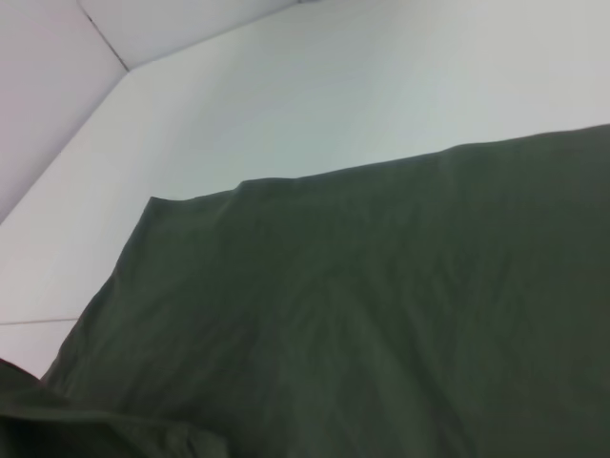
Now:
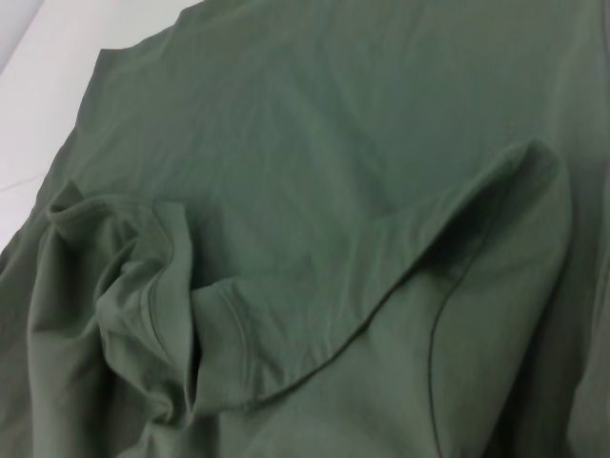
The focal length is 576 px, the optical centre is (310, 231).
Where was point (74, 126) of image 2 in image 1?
[112, 274]
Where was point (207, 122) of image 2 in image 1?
[261, 318]
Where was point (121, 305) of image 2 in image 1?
out of view
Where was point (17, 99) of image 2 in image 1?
[53, 221]
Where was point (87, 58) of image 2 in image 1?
[135, 198]
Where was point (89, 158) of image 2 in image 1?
[124, 320]
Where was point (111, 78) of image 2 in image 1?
[158, 230]
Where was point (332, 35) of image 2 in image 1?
[406, 259]
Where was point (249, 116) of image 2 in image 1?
[309, 327]
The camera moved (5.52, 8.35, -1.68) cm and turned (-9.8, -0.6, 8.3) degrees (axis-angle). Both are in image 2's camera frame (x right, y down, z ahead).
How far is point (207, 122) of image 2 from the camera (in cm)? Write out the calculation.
Same point in image 1: (261, 318)
Lens distortion: small
Corrected for the turn = (261, 318) rotated by (9.8, 0.6, -8.3) degrees = (273, 225)
Shift in y = 225 - 122 = 103 px
Pixels from centre = 225 - 231 = -6 px
Depth = (focal length * move down - pixels from centre * move ahead) / shift = (576 * 8.35 - (-6) * (-1.68)) / 103 = (4809.6 - 10.08) / 103 = 4799.52 / 103 = 46.6 cm
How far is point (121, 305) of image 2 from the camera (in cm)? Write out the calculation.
Same point in image 1: out of view, so can't triangulate
Depth ~ 39.1 cm
